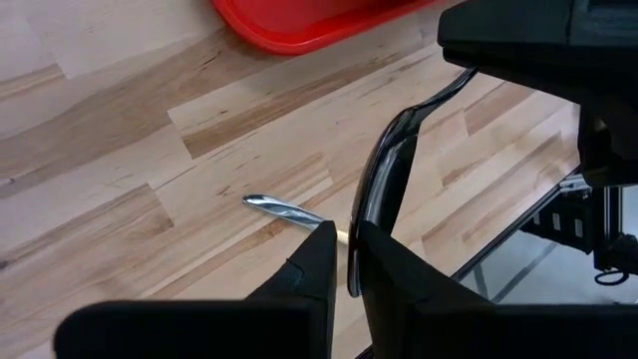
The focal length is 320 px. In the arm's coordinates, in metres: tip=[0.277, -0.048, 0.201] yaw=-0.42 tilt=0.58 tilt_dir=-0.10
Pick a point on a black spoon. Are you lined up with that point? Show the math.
Black spoon: pixel (384, 171)
Where the gripper would land: (210, 170)
Gap right in the picture ≈ 0.014 m
Gap up in the picture ≈ 0.022 m
Picture right, in the arm's axes = (cos(yaw), sin(yaw)) = (cos(-0.42), sin(-0.42)) = (0.913, -0.408)
Picture up, in the arm's axes = (-sin(yaw), cos(yaw)) = (0.408, 0.913)
Move = gap right × picture right + gap up × picture up = 0.014 × (0.913, -0.408) + 0.022 × (0.408, 0.913) = (0.022, 0.014) m
Goal = tip + move = (0.277, -0.048) + (0.022, 0.014) = (0.299, -0.034) m
Length of the move = √(0.022² + 0.014²) = 0.026 m
Lined up (within 0.02 m)? 0.026 ≥ 0.02, so no
